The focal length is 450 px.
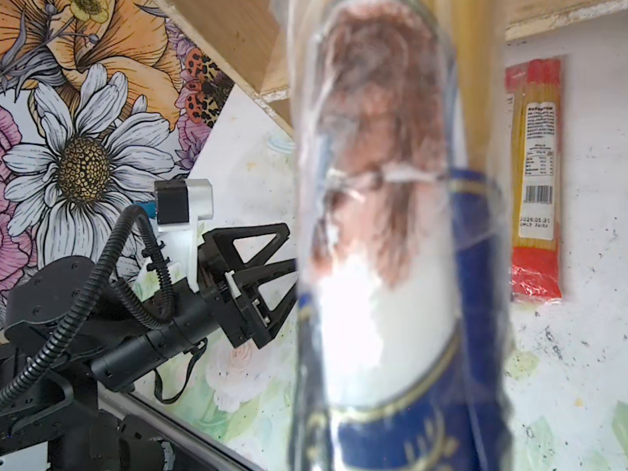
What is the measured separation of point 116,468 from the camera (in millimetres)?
533

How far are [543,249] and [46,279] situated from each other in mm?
436

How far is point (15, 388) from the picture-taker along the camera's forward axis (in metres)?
0.390

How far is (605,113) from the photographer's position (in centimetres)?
45.0

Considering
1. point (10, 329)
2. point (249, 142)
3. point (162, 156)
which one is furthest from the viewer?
point (162, 156)

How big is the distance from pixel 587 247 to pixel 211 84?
0.798m

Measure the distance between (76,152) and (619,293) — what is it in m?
0.820

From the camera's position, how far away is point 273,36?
0.483 metres

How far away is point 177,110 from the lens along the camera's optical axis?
3.053 feet

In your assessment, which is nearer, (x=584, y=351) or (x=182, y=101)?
(x=584, y=351)

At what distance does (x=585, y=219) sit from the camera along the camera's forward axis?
0.425 meters

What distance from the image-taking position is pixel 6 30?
2.391 ft

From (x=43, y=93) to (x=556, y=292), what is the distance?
2.577ft

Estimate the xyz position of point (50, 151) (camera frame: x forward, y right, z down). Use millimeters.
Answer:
(793, -403, -129)

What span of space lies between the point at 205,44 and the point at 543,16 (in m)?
0.289

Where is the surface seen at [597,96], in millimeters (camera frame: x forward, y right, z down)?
(464, 332, -151)

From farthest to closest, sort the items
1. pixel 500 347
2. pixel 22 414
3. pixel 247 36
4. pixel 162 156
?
pixel 162 156 → pixel 247 36 → pixel 22 414 → pixel 500 347

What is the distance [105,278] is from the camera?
0.365m

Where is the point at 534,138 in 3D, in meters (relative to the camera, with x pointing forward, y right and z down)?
(0.462, 0.249, -0.101)

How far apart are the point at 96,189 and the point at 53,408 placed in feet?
1.663

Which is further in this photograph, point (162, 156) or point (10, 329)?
point (162, 156)

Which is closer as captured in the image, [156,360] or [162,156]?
[156,360]

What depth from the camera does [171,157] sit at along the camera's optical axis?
938 mm
